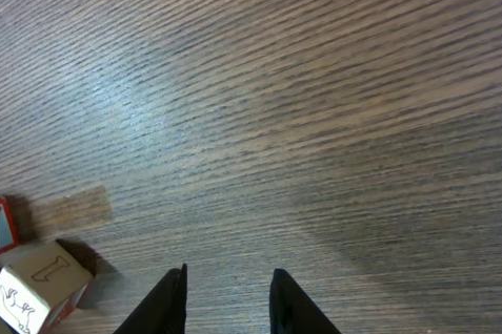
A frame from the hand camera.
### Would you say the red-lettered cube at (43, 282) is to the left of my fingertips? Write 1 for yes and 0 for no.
1

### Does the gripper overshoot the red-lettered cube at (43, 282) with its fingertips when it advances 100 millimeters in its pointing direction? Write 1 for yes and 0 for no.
1

